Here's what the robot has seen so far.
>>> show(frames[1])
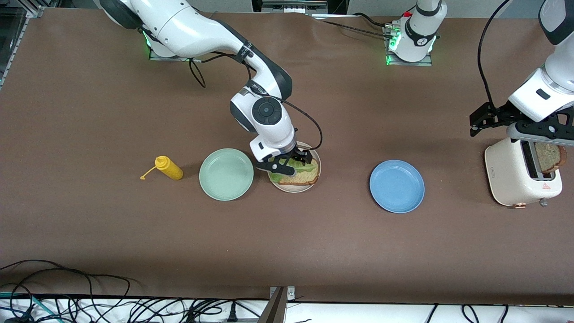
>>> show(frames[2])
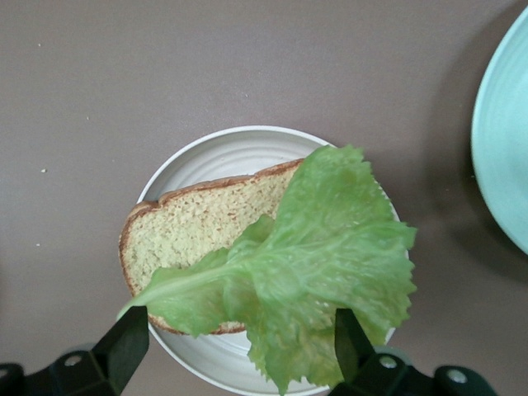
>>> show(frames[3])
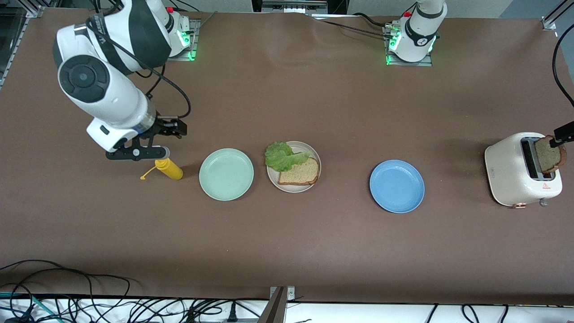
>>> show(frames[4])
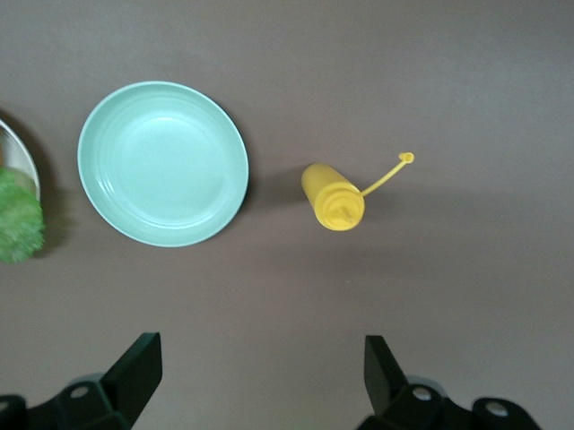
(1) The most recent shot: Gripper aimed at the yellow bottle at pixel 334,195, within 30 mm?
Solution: no
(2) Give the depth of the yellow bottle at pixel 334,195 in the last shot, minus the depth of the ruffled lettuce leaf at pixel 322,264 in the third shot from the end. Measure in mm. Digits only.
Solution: 168
